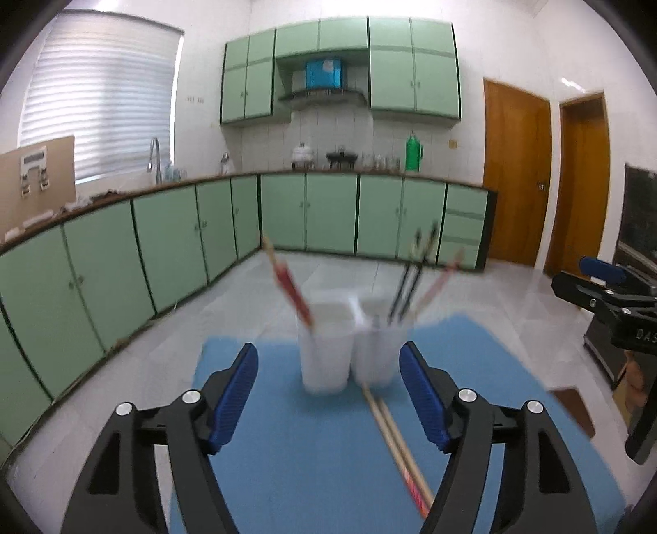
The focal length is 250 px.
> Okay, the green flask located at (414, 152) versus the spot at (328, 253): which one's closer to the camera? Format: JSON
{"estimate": "green flask located at (414, 152)"}
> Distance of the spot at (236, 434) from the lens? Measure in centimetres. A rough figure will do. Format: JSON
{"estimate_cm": 26}
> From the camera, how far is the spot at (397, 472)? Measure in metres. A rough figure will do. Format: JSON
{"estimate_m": 0.22}
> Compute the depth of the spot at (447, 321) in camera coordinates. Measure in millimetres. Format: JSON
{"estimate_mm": 501}
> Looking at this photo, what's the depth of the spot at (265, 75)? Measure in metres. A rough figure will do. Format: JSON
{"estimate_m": 1.78}
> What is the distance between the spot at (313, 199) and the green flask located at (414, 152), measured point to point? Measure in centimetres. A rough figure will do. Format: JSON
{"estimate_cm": 96}
